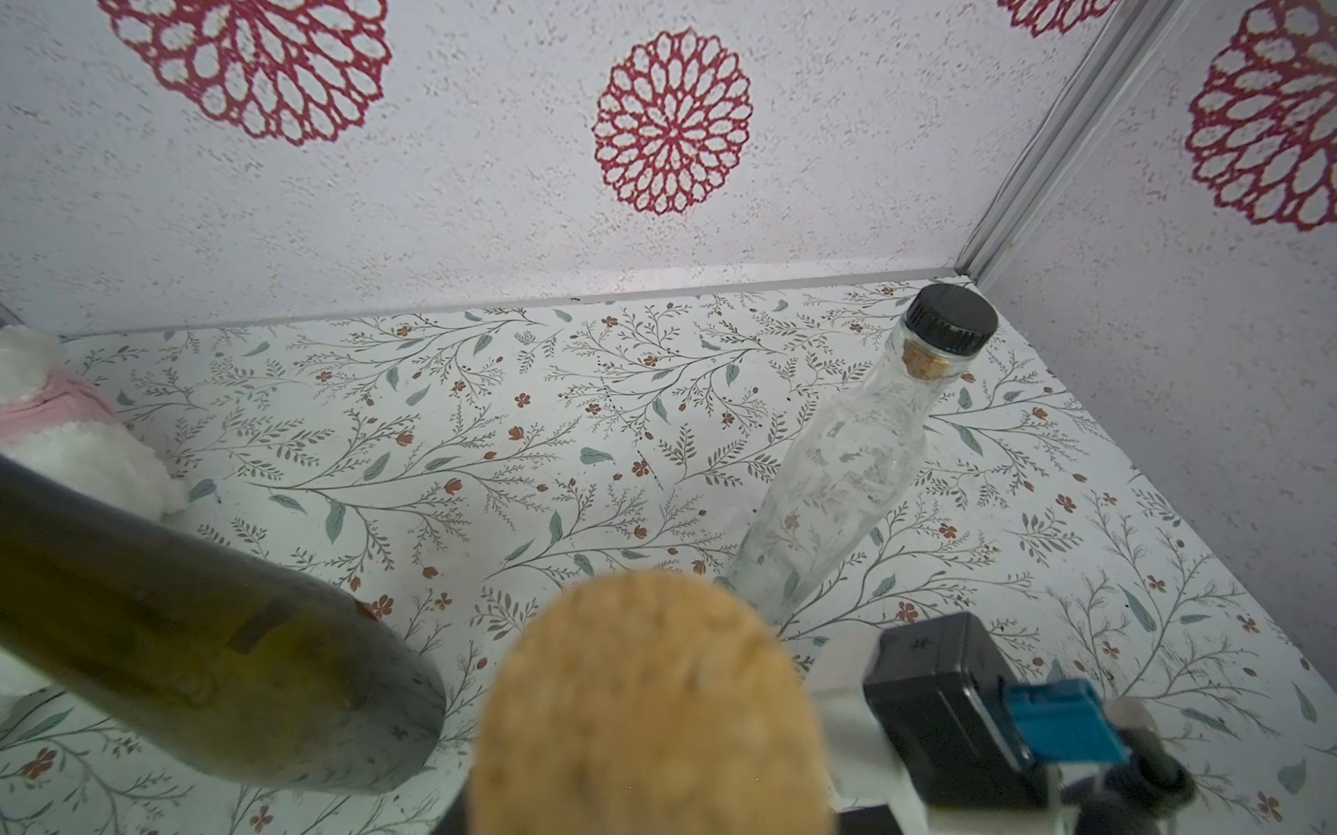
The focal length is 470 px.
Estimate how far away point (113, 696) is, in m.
0.149
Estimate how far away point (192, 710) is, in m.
0.161
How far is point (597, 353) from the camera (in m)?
0.518
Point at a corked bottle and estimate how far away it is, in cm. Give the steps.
Position in the image: (851, 465)
Edges: (818, 412), (909, 486)
Size in pixels = sqrt((909 - 818)**2 + (486 - 412)**2) = 117 px
True size ~ 5.7 cm
Distance from the camera = focal length * true size / size in pixels = 470 * 5.7 / 117 = 22.9 cm
